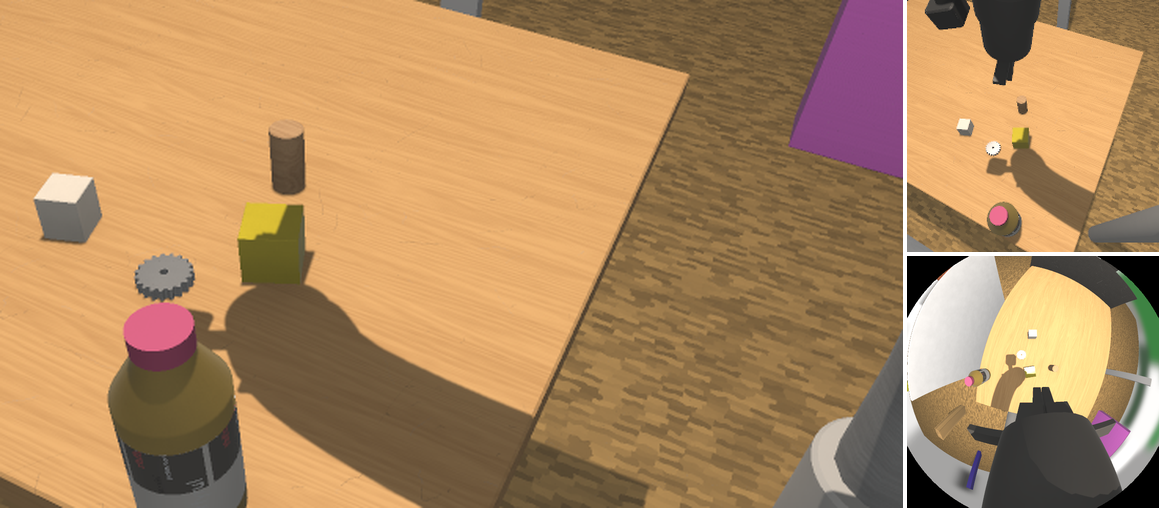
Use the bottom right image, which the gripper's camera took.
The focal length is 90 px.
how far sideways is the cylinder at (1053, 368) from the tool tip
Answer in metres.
Right 0.064 metres
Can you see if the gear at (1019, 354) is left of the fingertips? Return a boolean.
True
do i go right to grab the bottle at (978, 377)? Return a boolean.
False
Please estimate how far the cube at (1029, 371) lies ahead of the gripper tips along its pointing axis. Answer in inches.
8.7 inches
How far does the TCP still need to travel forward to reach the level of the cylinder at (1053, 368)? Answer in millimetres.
223 millimetres
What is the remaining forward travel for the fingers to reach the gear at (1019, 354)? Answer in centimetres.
25.7 centimetres
